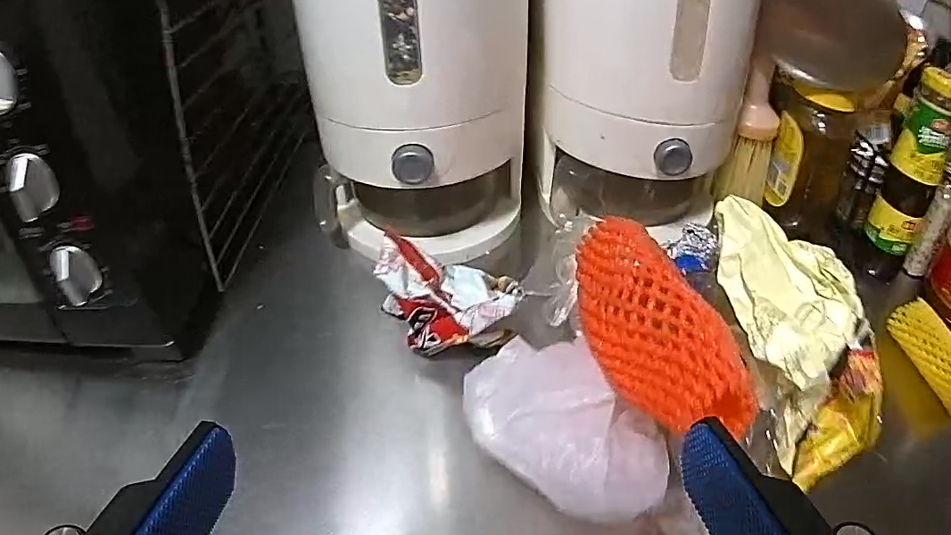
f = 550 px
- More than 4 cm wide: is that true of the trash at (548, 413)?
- Yep.
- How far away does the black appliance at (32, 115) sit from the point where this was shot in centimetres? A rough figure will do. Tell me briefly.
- Close to 21 cm.
